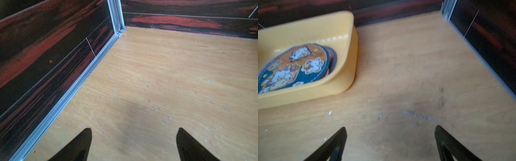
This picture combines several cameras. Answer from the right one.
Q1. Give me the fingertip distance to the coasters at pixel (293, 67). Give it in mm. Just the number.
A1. 300

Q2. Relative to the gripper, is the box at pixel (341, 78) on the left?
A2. Yes.

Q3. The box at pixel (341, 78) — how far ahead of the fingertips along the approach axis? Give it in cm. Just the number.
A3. 9.1

